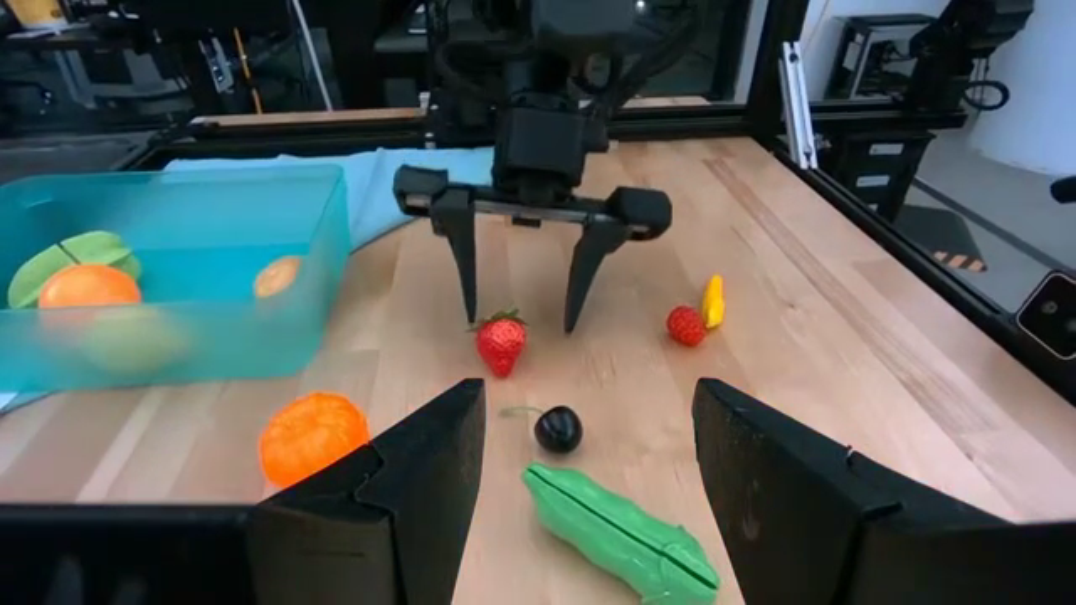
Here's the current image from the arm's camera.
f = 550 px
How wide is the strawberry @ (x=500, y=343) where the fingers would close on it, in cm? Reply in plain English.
From the image, the width of the strawberry @ (x=500, y=343) is estimated at 3 cm.
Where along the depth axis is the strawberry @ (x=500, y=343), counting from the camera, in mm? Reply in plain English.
In camera coordinates, the strawberry @ (x=500, y=343) has a depth of 332 mm.
